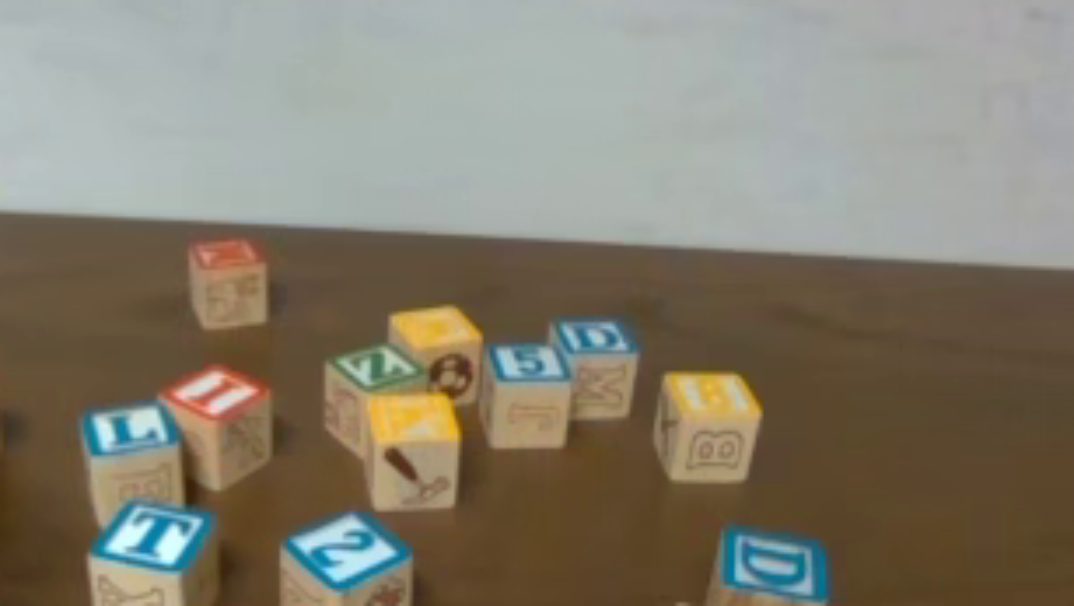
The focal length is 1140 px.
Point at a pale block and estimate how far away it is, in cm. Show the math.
Position in the image: (704, 408)
Edges: (708, 373), (708, 481)
Size in the image = 481 − 373 = 108 px
Actual size ≈ 4.1 cm
Depth = focal length × actual size ÷ size in the image = 1140 × 4.1 ÷ 108 = 43.3 cm
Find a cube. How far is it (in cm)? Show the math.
Position in the image: (155, 558)
Edges: (87, 563), (218, 585)
Size in the image = √((218 − 87)² + (585 − 563)²) = 133 px
Actual size ≈ 4.0 cm
Depth = focal length × actual size ÷ size in the image = 1140 × 4.0 ÷ 133 = 34.3 cm
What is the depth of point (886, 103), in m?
0.578
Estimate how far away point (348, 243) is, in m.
0.608
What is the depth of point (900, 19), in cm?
55.6
